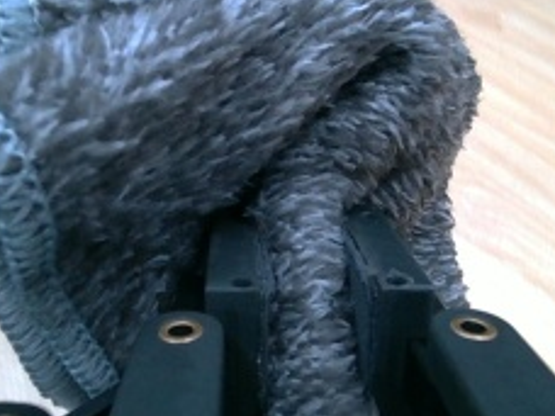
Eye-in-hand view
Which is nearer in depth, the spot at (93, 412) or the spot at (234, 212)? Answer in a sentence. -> Looking at the spot at (93, 412) and the spot at (234, 212), what sits nearer the lens is the spot at (93, 412).
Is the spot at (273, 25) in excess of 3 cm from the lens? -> Yes
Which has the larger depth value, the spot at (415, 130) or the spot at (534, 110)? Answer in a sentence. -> Seen from the camera, of the spot at (415, 130) and the spot at (534, 110) the further one is the spot at (534, 110).
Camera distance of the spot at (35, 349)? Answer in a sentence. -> From the viewpoint of this photo, the spot at (35, 349) is 8.2 cm away.
